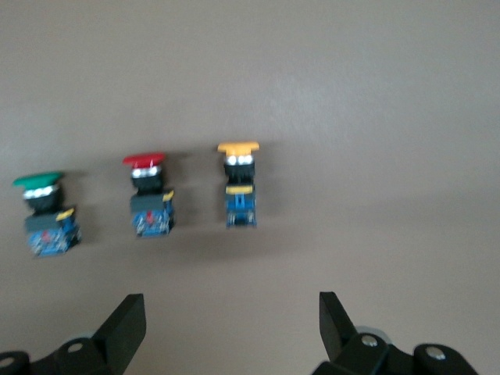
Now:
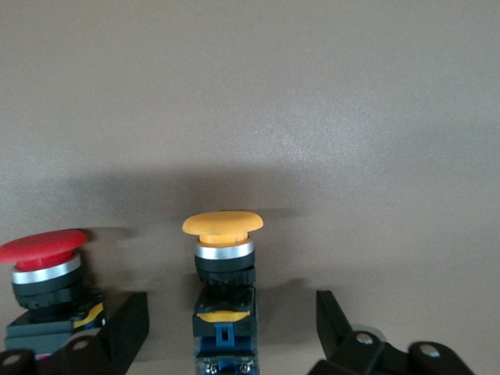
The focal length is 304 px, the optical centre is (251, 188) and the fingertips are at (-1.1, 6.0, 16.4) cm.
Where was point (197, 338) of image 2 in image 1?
[226, 201]
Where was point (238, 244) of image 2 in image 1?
[246, 155]
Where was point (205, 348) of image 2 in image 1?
[230, 206]
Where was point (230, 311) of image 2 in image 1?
[242, 186]
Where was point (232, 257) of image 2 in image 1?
[242, 163]
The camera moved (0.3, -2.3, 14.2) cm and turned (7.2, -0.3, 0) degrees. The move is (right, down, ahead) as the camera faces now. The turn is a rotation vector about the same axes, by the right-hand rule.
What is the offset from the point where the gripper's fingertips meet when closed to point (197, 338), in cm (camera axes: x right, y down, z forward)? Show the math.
In image 1: (226, 201)
Lens distortion: small
Corrected for the turn = (226, 201) rotated by (-7.2, 0.3, 0) degrees = (227, 240)
Parallax in y = 240 - 338 = -98 px
Pixels from centre = 240 - 188 = 52 px
Depth = (focal length × move down - pixels from centre × move ahead) / parallax = (304 × (-2.3) - 52 × 14.2) / (-98) = (-699.2 - 738.4) / (-98) = -1437.6 / (-98) = 14.7 cm
Right of the camera = (x - centre x) × depth / focal length = (197 - 251) × 14.7 / 304 = -2.6 cm
Down from the camera = (y - centre y) × depth / focal length = (338 - 188) × 14.7 / 304 = 7.3 cm
From the fingertips = (right, down, depth) - fingertips = (-2.6, 7.3, 14.7) - (-1.1, 6.0, 16.4) = (-1.5, 1.3, -1.7) cm
Is that point where the fingertips would close? maybe
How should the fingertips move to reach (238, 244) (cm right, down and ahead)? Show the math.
In image 1: (246, 155)
Lens distortion: small
Corrected for the turn = (246, 155) rotated by (-7.2, 0.3, 0) degrees = (248, 193)
Parallax in y = 193 - 244 = -51 px
Pixels from centre = 193 - 188 = 5 px
Depth = (focal length × move down - pixels from centre × move ahead) / parallax = (304 × (-2.3) - 5 × 14.2) / (-51) = (-699.2 - 71) / (-51) = -770.2 / (-51) = 15.1 cm
Right of the camera = (x - centre x) × depth / focal length = (238 - 251) × 15.1 / 304 = -0.6 cm
Down from the camera = (y - centre y) × depth / focal length = (244 - 188) × 15.1 / 304 = 2.8 cm
From the fingertips = (right, down, depth) - fingertips = (-0.6, 2.8, 15.1) - (-1.1, 6.0, 16.4) = (0.5, -3.2, -1.3) cm
Is that point where the fingertips would close? no
